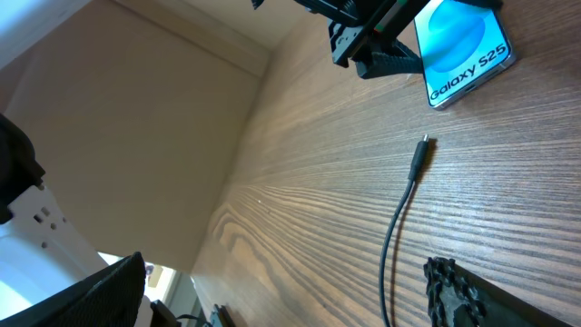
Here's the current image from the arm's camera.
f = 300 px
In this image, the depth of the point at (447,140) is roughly 23 cm.
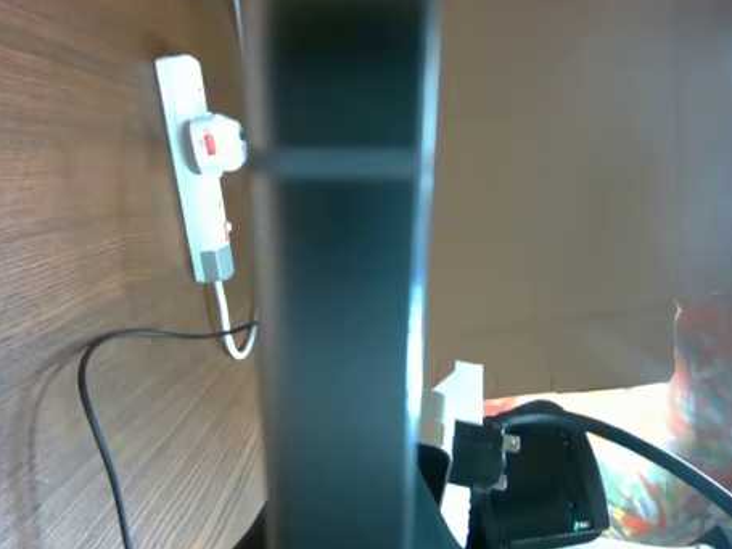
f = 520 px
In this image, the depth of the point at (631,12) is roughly 77 cm.
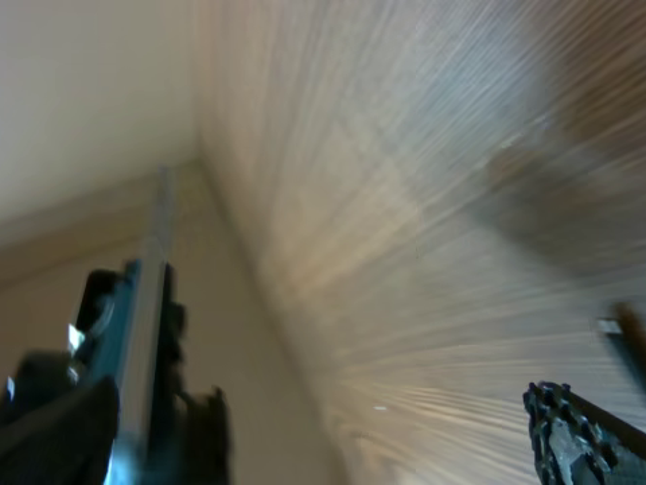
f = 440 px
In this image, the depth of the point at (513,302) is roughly 23 cm.
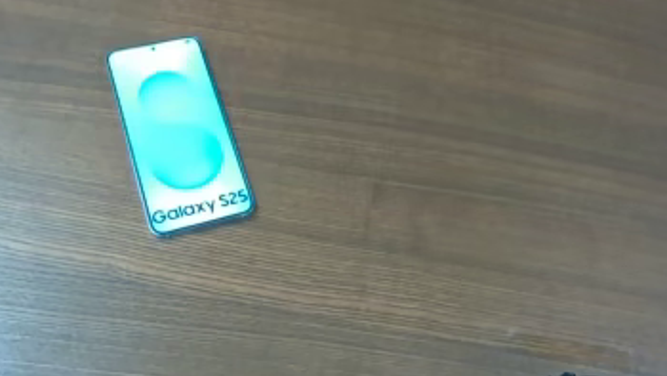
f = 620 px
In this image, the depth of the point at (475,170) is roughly 47 cm.
